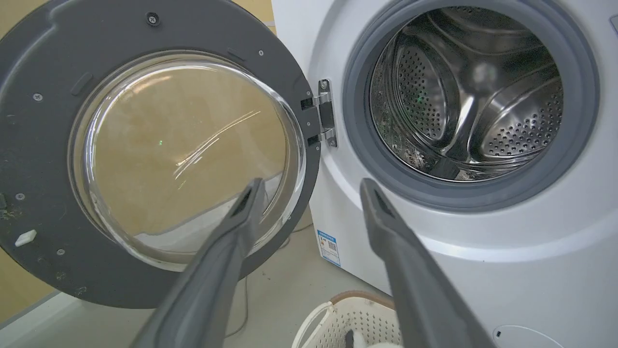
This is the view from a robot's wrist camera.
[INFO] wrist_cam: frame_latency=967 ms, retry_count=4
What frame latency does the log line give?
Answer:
The frame latency is 967 ms.
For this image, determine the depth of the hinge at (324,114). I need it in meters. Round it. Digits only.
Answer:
0.48
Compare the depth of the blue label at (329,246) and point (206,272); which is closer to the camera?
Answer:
point (206,272)
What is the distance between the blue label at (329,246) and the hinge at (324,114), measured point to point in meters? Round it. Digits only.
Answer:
0.39
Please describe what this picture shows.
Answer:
A gripper with two grey fingers is in front of a white front-loading washing machine with its round door open and its metal drum empty, and a cream basket sits on the floor below.
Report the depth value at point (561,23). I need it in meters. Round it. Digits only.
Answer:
0.22
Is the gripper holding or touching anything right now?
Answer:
No, the gripper's fingers are open with nothing held between them.
